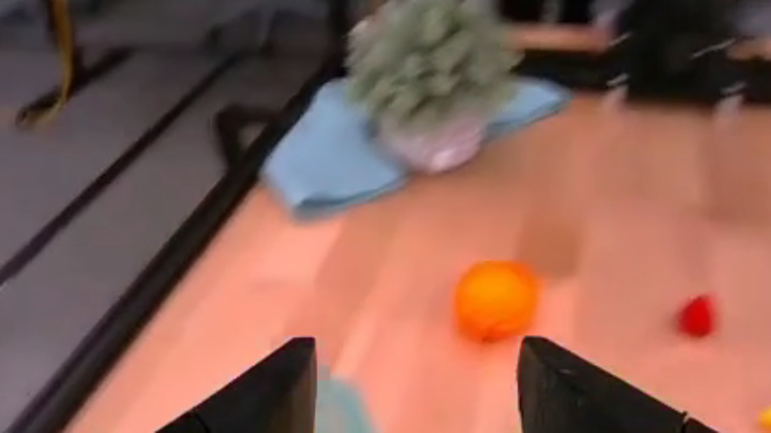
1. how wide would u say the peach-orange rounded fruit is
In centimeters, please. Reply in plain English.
About 5.2 centimeters across.
